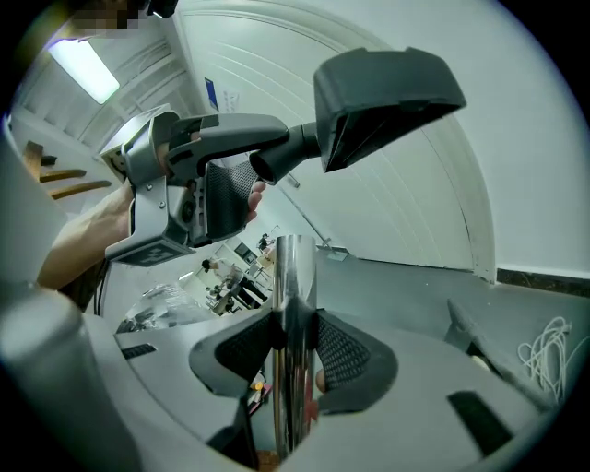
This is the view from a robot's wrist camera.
The spot at [405, 199]: more than 30 centimetres from the lens or not? Return a boolean. Answer: true
The spot at [259, 233]: more than 350 centimetres from the lens or not? Return a boolean. Answer: true
The spot at [299, 111]: more than 30 centimetres from the lens or not? Return a boolean. Answer: true
